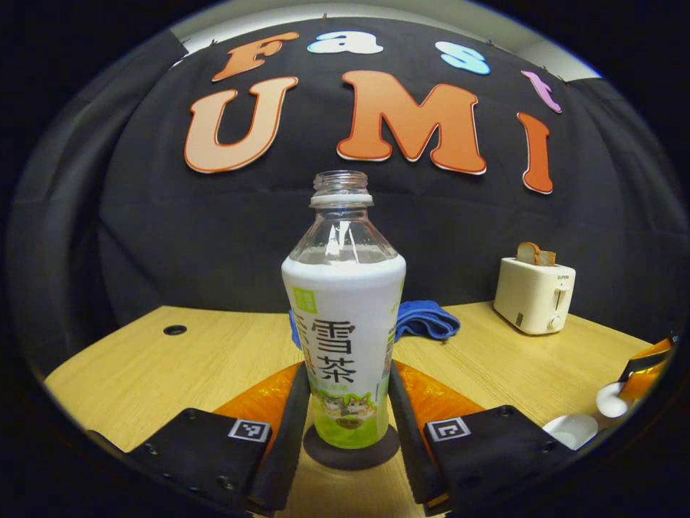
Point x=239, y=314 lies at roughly 480 millimetres from the camera.
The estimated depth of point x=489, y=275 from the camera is 500 millimetres.
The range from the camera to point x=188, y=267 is 455 millimetres.
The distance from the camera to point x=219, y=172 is 416 millimetres.
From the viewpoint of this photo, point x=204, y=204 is 429 millimetres away.
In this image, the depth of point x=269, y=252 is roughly 462 millimetres.
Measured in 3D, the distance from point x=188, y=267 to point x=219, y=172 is 259 millimetres.
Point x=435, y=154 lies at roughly 430 millimetres from the camera.
